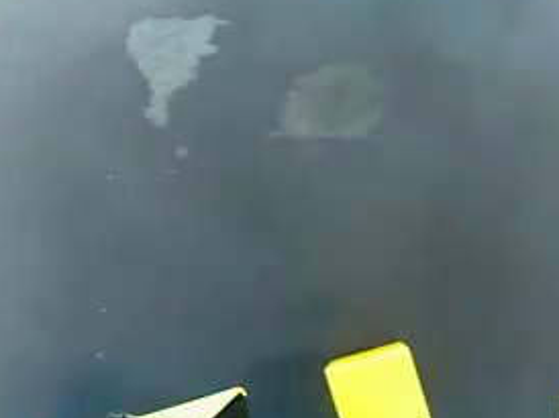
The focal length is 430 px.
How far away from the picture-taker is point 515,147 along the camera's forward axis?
0.17m

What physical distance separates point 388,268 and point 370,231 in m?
0.02

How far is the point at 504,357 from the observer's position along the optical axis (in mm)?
153

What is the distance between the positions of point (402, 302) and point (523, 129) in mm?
100

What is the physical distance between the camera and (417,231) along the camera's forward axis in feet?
0.57

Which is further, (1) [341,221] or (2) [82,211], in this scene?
(2) [82,211]

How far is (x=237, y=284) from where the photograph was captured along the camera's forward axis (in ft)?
0.60

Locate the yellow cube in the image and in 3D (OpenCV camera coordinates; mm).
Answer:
[378,392], at (32, 63, 135)

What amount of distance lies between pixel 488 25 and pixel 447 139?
7.5cm

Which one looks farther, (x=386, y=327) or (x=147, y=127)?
(x=147, y=127)

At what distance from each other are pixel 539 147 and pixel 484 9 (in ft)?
0.28

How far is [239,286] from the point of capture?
0.18 metres

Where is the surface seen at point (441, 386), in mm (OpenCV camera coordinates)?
(64, 73, 156)

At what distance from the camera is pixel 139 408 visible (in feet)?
0.59

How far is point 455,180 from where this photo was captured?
0.18 m

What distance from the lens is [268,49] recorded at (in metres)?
0.21

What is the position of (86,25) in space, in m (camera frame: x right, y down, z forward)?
(-0.135, -0.119, 0.247)

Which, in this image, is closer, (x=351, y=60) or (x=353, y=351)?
(x=353, y=351)
